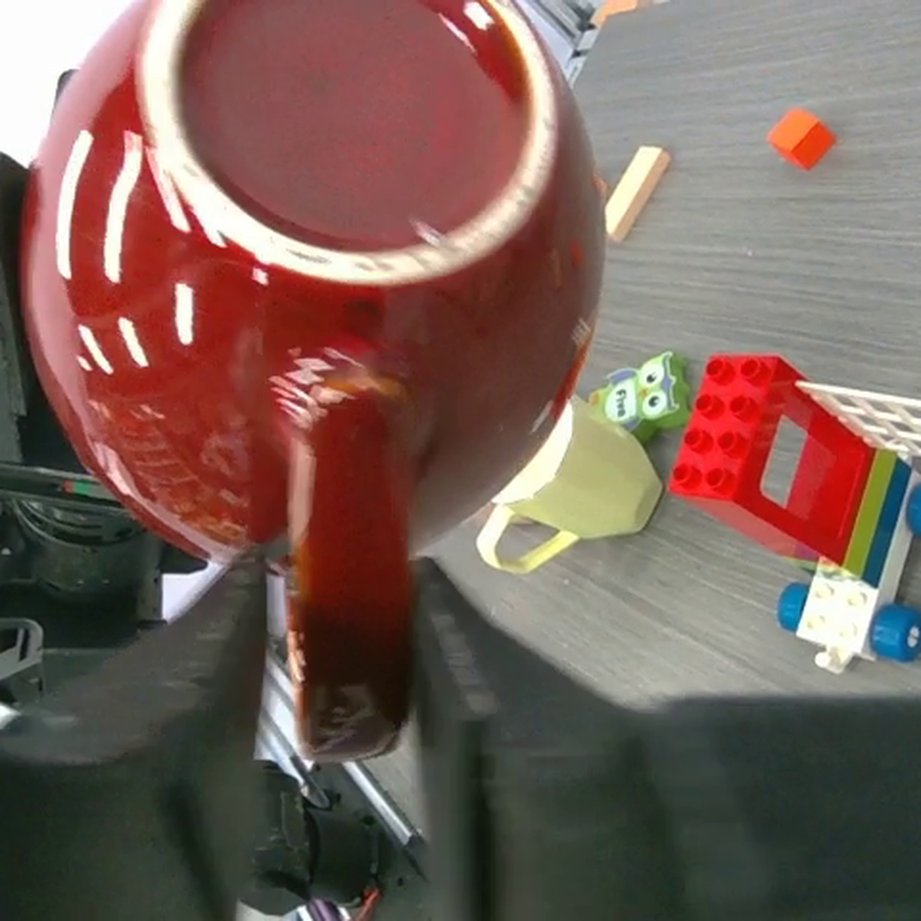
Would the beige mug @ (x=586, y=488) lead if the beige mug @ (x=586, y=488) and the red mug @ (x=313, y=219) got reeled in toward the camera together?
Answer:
No
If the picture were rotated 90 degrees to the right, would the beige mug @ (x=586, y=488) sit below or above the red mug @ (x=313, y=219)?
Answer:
Below
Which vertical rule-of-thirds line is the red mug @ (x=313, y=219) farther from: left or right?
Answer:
Right
